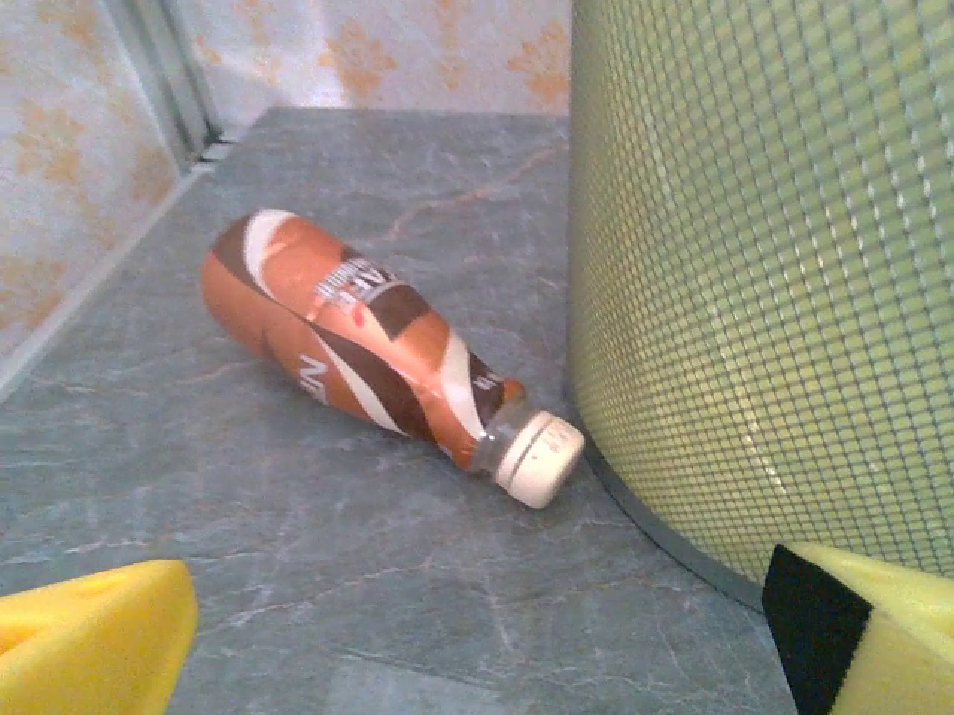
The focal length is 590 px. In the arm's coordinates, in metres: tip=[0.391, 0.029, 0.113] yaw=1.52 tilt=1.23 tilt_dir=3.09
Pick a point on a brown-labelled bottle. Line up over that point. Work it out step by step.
Brown-labelled bottle: pixel (373, 350)
Where the gripper would land: below the image
Error right in the image ≈ -0.036 m
Error up in the image ≈ 0.106 m
Image right, in the arm's axes = (cos(yaw), sin(yaw)) = (cos(1.52), sin(1.52)) = (0.051, 0.999)
Image up, in the arm's axes = (-sin(yaw), cos(yaw)) = (-0.999, 0.051)
Move = error right × image right + error up × image up = -0.036 × (0.051, 0.999) + 0.106 × (-0.999, 0.051) = (-0.108, -0.031) m
Target = tip + move = (0.391, 0.029) + (-0.108, -0.031) = (0.283, -0.002) m
Length of the move = √((-0.108)² + (-0.031)²) = 0.112 m
Lined up to begin with (within 0.02 m)? 0.112 ≥ 0.02, so no
